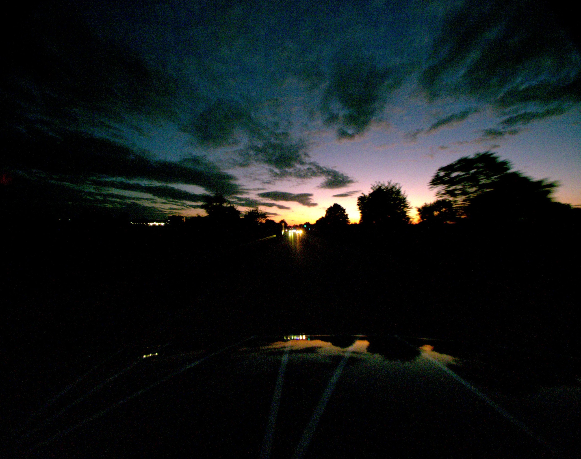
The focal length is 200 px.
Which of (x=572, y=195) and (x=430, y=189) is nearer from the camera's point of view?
(x=572, y=195)

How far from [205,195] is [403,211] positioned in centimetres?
4699

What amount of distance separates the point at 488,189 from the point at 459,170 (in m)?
4.30

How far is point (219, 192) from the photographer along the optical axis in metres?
54.2

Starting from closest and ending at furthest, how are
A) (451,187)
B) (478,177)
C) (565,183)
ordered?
(565,183) → (478,177) → (451,187)

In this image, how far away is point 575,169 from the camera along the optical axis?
13953 millimetres

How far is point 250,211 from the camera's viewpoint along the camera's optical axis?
76.1 m

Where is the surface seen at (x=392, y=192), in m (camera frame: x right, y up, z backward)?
(21.31, 8.22, -43.16)

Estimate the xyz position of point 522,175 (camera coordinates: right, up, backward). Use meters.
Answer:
(23.77, 5.84, -21.04)

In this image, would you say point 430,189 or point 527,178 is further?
point 430,189

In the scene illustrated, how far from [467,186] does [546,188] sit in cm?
545

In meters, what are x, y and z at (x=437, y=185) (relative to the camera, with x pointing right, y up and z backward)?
(20.72, 6.51, -28.94)

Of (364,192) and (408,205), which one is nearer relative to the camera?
(408,205)

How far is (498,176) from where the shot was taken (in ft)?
70.8

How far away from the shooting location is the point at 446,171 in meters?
26.5

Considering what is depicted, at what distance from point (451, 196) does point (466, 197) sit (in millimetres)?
3343

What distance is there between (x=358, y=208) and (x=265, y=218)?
124ft

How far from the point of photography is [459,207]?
24.4 metres

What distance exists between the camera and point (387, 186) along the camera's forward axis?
43425 millimetres

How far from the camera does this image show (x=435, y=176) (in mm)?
27232

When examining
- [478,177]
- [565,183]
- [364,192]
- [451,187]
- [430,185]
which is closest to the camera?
[565,183]

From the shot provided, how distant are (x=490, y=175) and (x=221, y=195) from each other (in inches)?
2023

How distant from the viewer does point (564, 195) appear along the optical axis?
14337 millimetres
